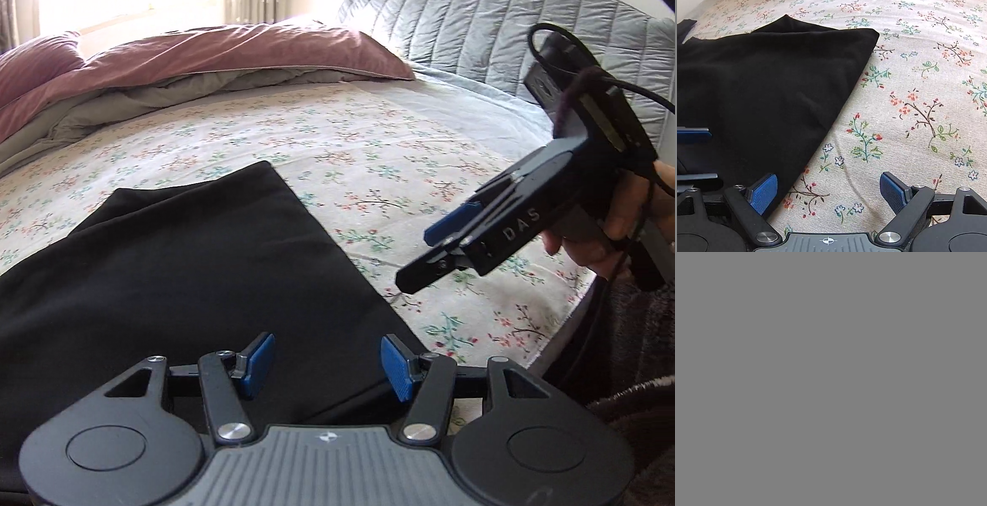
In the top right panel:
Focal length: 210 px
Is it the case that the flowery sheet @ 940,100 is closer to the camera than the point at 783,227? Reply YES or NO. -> NO.
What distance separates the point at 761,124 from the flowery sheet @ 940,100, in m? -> 0.194m.
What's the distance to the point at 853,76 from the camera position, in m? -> 0.230m.
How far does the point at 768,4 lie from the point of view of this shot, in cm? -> 47.9cm.
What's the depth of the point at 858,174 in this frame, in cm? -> 17.4cm.
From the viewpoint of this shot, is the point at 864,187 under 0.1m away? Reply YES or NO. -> NO.
